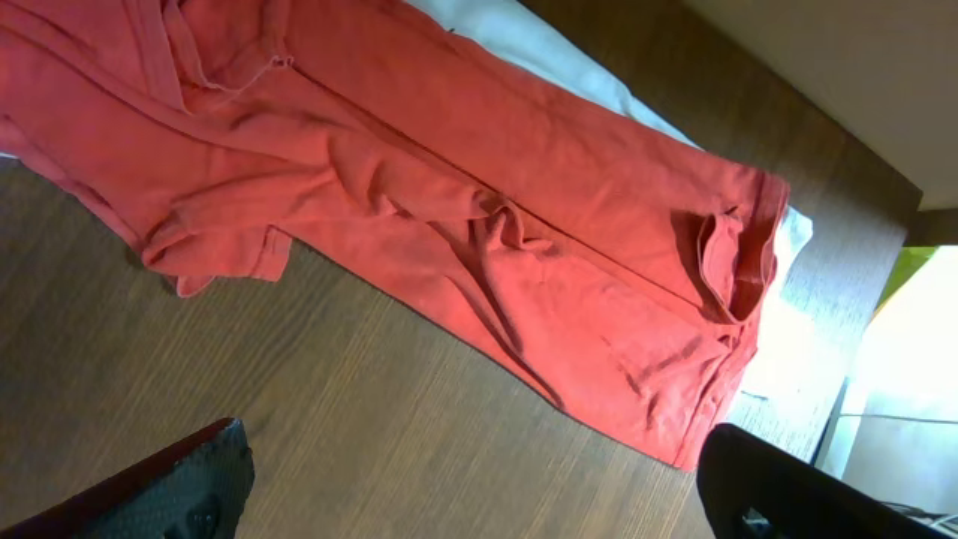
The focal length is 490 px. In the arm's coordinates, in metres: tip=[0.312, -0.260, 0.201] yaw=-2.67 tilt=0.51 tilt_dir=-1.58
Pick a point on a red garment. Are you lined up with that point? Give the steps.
Red garment: at (494, 225)
Going straight down, the gripper lands at: (391, 329)
Error right in the image ≈ 0.063 m
Error up in the image ≈ 0.066 m
Image right, in the arm's axes = (cos(yaw), sin(yaw)) = (cos(-2.67), sin(-2.67)) = (-0.891, -0.454)
Image up, in the arm's axes = (-sin(yaw), cos(yaw)) = (0.454, -0.891)
Move = error right × image right + error up × image up = 0.063 × (-0.891, -0.454) + 0.066 × (0.454, -0.891) = (-0.026, -0.087) m
Goal = tip + move = (0.312, -0.260) + (-0.026, -0.087) = (0.286, -0.347) m
Distance to move = √((-0.026)² + (-0.087)²) = 0.091 m
Lined up (within 0.02 m)? 0.091 ≥ 0.02, so no
